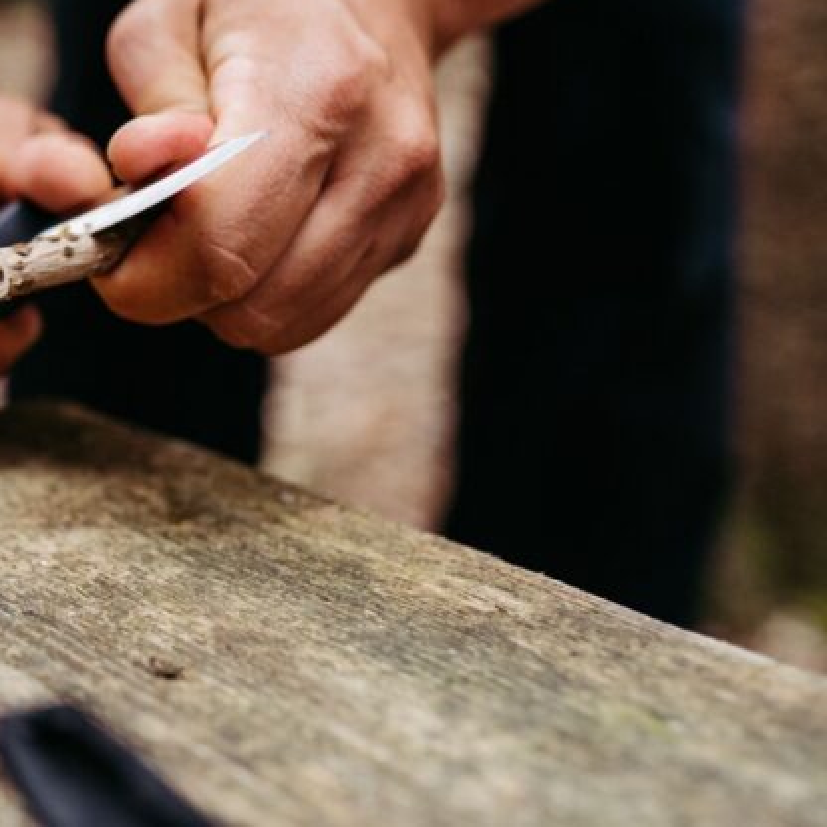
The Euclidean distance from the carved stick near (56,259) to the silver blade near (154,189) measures 3 cm.
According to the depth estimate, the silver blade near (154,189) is 53 cm from the camera.
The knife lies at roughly 54 cm from the camera.
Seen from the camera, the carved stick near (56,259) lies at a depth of 54 cm.
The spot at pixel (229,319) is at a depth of 57 cm.
